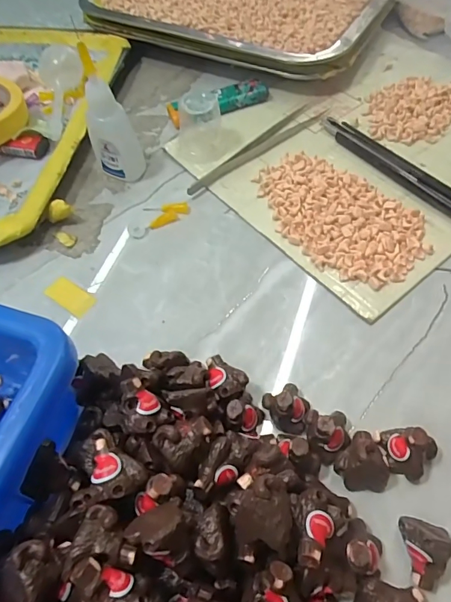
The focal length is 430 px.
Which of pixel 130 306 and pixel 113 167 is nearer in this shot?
pixel 130 306

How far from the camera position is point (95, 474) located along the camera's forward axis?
15.6 centimetres

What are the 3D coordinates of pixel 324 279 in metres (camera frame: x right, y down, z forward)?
(0.058, -0.013, 0.248)

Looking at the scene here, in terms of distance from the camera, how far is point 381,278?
0.792ft

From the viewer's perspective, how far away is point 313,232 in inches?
10.27

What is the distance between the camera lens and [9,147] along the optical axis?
31.6 cm

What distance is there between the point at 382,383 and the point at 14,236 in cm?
22.8

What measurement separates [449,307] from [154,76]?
307 millimetres

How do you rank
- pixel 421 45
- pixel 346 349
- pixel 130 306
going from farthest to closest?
pixel 421 45 → pixel 130 306 → pixel 346 349

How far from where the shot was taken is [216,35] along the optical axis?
1.156 feet

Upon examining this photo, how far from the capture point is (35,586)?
13.6 centimetres

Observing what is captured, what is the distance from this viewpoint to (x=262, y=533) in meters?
0.148

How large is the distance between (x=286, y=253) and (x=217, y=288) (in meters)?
0.048

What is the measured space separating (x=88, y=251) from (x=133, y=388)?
12.9cm

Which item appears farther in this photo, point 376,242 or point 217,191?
point 217,191

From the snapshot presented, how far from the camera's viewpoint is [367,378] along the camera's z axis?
0.215 meters

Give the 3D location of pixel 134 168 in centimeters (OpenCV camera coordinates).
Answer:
(-6.3, -9.2, 29.6)

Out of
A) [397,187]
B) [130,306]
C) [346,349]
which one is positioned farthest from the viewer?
[397,187]

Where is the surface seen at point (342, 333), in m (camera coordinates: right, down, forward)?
(0.063, 0.018, 0.230)

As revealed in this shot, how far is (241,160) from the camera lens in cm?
29.8

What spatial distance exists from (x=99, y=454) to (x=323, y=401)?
109 millimetres

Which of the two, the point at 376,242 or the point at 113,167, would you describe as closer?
the point at 376,242

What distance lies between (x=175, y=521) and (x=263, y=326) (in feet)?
0.386
